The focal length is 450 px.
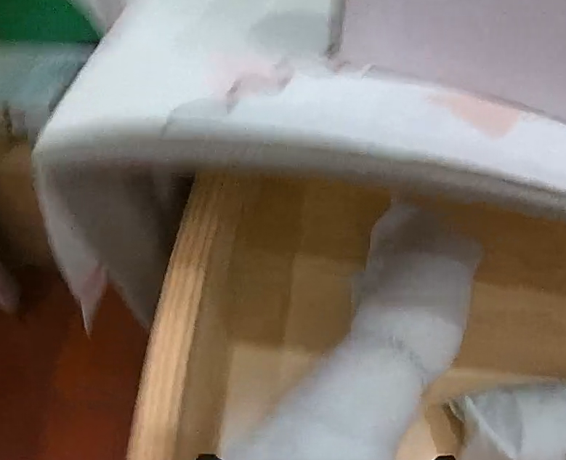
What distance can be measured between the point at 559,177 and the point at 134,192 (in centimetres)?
13.3

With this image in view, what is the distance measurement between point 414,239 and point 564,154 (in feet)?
0.340

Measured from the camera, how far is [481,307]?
22.5 centimetres

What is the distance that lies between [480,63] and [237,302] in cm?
16.3

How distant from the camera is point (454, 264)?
189 mm

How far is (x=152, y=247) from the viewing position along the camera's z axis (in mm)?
174

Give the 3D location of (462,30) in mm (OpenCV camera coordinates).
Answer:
(44, -55, 103)

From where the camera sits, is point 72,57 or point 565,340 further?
point 72,57

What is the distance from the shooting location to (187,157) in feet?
0.362

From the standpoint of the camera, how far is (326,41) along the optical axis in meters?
0.130

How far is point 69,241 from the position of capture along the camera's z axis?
0.603ft

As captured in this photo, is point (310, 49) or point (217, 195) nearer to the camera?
point (310, 49)

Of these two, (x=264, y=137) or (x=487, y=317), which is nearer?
(x=264, y=137)

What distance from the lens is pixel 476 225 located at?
25.5 cm

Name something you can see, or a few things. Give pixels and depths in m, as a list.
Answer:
- patterned cover (260, 82): 0.117 m

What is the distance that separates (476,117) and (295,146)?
0.050 m

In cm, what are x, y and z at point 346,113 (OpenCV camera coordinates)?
(1.5, -3.0, 11.0)

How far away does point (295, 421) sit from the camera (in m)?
0.142
